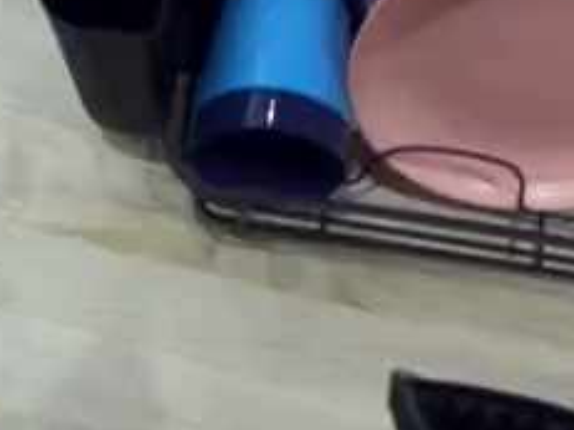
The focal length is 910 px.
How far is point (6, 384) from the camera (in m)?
0.458
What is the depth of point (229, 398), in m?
0.455
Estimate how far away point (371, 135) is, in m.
0.431
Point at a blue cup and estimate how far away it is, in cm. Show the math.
Position in the image: (269, 128)
Endpoints: (199, 76), (347, 91)
Apparent size = √((347 - 199)² + (91 - 76)²) = 149 px
Physical size ≈ 6.7 cm
Distance from the camera = focal length · physical size / apparent size = 910 · 6.7 / 149 = 40.9 cm
